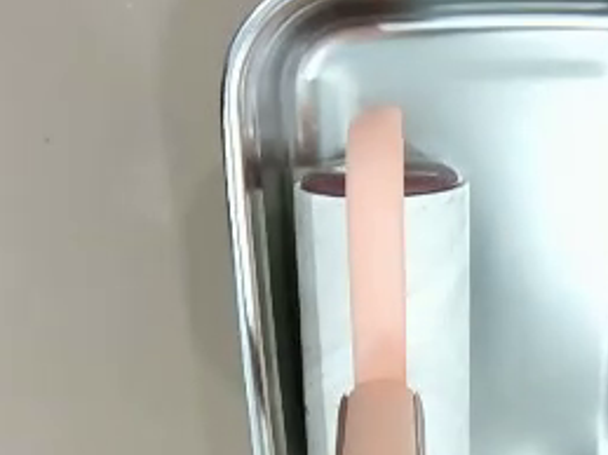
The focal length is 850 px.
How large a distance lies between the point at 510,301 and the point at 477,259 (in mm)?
16

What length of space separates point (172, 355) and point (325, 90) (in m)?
0.09

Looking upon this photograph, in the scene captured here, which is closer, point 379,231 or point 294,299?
point 379,231

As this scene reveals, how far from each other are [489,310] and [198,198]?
0.298ft

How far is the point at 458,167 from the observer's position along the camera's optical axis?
236 millimetres

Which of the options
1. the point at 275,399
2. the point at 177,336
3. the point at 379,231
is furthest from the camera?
the point at 177,336

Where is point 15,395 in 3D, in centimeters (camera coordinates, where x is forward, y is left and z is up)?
(26.5, 9.5, -5.3)

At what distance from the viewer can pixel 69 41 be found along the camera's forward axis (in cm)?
23.9

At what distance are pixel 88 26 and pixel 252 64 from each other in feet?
0.26

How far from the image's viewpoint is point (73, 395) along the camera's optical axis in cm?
26.3

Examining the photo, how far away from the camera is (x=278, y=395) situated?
0.21m

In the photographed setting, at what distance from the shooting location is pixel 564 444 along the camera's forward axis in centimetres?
25.1

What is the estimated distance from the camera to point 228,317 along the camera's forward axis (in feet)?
0.83

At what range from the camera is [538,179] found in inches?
9.24

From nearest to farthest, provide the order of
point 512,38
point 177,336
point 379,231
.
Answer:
point 379,231
point 512,38
point 177,336

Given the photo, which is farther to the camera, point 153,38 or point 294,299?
point 153,38

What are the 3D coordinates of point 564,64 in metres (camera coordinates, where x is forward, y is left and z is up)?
(0.226, -0.072, 0.046)

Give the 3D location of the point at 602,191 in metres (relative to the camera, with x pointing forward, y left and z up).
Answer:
(0.234, -0.085, 0.011)

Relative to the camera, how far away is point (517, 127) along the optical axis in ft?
0.76

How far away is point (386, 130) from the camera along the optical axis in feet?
0.57

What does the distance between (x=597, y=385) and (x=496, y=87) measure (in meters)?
0.10

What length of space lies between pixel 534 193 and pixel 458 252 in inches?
2.12
